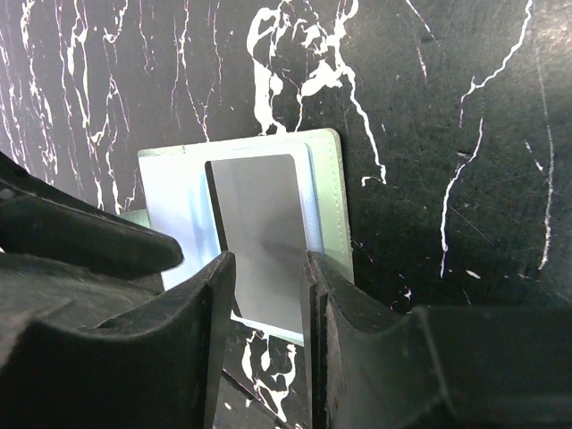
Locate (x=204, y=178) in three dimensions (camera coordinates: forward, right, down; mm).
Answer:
(190, -44, -21)

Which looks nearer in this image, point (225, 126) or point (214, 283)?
point (214, 283)

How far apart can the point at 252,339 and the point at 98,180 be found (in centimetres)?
19.9

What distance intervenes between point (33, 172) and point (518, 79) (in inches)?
19.80

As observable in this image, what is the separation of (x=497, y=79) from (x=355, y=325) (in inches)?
3.25

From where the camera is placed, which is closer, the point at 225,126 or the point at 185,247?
the point at 225,126

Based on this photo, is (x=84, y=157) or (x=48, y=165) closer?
(x=84, y=157)

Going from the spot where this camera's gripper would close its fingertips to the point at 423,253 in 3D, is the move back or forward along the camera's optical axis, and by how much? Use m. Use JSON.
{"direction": "back", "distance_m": 0.023}

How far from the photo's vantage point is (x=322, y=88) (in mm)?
137

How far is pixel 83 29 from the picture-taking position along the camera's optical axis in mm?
255

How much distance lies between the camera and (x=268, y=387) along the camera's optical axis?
209 millimetres

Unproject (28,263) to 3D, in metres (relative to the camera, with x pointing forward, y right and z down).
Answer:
(0.124, -0.092, 0.016)

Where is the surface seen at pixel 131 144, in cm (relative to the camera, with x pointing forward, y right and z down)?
(24.8, -11.0, -5.2)

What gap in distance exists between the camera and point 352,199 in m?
0.140

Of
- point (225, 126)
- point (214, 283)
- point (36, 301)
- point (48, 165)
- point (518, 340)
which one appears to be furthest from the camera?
point (48, 165)

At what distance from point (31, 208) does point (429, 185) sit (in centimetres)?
16.5

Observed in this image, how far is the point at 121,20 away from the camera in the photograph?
21.9 cm

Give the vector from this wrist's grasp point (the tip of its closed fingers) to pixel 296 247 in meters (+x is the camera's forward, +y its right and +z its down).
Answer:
(0.008, 0.012, -0.004)

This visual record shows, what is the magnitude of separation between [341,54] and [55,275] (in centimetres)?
13.1

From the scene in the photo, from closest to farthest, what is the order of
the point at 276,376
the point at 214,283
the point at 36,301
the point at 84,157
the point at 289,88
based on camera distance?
the point at 214,283 → the point at 36,301 → the point at 289,88 → the point at 276,376 → the point at 84,157

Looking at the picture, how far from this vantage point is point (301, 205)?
0.149 metres

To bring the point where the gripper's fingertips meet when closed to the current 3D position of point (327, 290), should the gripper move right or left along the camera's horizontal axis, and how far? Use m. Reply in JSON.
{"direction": "right", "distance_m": 0.019}

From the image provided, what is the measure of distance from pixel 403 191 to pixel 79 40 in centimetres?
27.3

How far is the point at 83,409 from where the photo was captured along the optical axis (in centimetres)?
4.0

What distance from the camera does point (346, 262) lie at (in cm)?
14.5

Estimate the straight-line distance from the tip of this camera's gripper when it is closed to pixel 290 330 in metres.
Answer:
0.048

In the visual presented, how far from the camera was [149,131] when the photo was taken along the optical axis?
228mm
